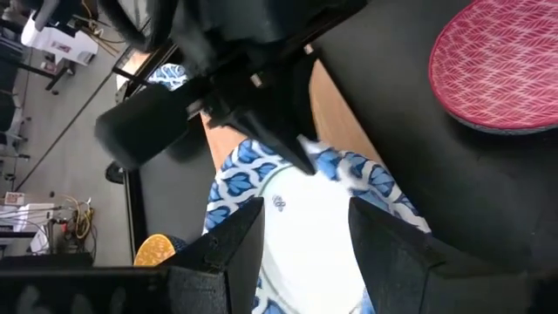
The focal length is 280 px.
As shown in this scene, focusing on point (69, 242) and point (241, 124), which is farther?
point (69, 242)

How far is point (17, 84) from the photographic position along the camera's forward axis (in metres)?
4.288

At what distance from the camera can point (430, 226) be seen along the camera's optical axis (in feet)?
0.875

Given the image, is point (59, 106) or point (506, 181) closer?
point (506, 181)

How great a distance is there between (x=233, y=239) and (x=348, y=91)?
0.309 metres

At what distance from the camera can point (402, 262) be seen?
0.067 meters

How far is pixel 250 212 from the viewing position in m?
0.090

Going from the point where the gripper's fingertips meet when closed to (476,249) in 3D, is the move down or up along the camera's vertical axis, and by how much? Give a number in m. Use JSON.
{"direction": "down", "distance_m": 0.058}

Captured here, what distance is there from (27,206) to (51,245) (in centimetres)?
65.5

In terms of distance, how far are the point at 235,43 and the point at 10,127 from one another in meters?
5.533

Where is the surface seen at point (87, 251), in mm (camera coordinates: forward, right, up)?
(2357, -1634, -771)

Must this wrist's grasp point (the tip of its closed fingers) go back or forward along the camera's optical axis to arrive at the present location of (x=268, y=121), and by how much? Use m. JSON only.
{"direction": "forward", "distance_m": 0.062}

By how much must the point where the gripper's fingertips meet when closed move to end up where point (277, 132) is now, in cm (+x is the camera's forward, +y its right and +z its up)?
(6.7, -1.2, 3.6)

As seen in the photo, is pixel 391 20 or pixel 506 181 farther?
pixel 391 20

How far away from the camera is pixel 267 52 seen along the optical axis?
16.1 cm

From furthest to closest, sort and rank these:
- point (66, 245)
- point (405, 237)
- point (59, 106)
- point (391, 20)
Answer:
1. point (59, 106)
2. point (66, 245)
3. point (391, 20)
4. point (405, 237)

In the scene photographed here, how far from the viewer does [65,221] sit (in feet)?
8.631

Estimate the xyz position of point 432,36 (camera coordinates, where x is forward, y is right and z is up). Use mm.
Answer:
(302, 163, 134)

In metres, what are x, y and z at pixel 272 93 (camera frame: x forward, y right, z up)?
(0.169, -0.005, 0.040)

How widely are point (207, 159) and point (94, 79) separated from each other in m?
3.329

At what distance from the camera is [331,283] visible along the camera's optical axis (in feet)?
0.781

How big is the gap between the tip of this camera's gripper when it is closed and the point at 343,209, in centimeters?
12.8

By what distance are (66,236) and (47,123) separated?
6.075 feet

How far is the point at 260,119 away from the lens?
0.549 feet

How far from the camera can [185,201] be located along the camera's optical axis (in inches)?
18.88

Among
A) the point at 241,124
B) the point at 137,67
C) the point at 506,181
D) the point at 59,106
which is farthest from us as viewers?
the point at 59,106

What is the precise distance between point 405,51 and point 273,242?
254 millimetres
